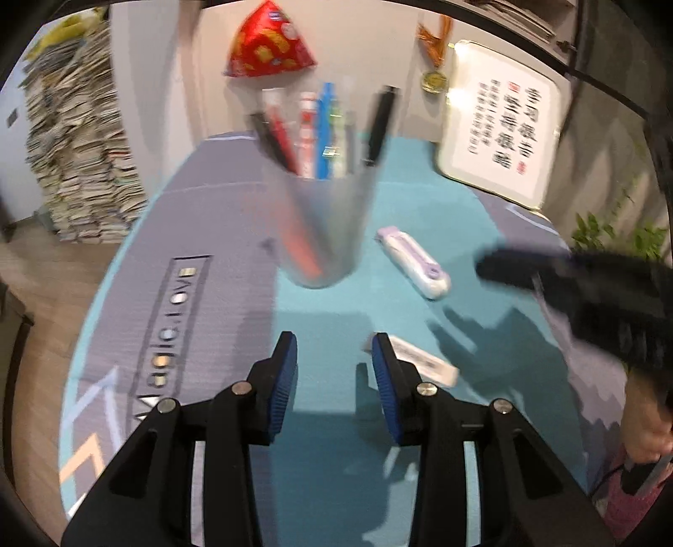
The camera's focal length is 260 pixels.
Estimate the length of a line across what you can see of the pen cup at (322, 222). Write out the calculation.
Real size ≈ 6.2 cm
Endpoints: (274, 224), (366, 222)
Size in pixels = √((366 − 274)² + (224 − 222)²) = 92 px
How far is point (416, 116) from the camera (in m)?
0.558
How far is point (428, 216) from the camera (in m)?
0.270
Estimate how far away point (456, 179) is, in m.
0.331
